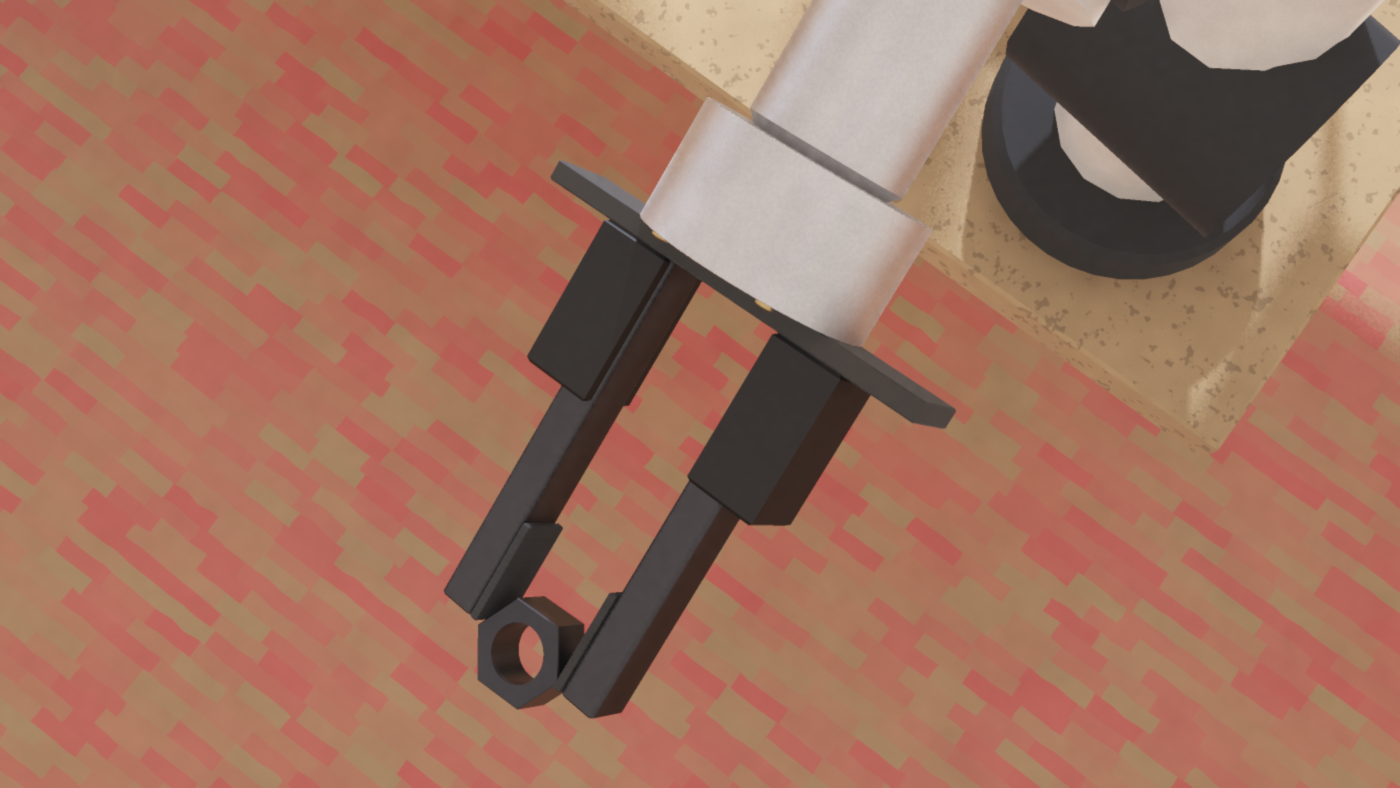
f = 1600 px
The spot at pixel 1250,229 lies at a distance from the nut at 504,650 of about 0.480 m.
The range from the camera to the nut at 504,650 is 0.437 m.
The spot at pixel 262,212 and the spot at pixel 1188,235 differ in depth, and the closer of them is the spot at pixel 1188,235.
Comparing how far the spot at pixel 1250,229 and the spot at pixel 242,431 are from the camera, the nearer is the spot at pixel 1250,229.
